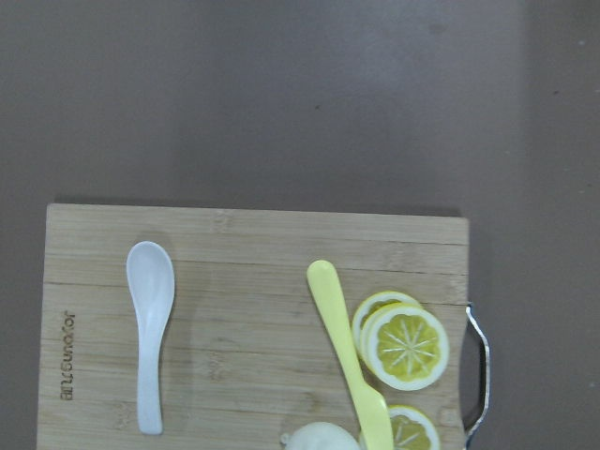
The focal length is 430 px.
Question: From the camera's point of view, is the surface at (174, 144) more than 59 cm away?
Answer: No.

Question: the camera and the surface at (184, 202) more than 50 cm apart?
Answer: No.

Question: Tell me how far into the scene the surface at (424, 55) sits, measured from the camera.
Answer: 34.1 cm.

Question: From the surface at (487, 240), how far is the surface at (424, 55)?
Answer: 15.3 cm.

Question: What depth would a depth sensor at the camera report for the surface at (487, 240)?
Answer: 33.5 cm.

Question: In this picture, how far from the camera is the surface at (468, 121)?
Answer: 33.8 cm.

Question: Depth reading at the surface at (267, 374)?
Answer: 32.9 cm.

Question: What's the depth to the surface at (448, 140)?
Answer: 33.9 cm.

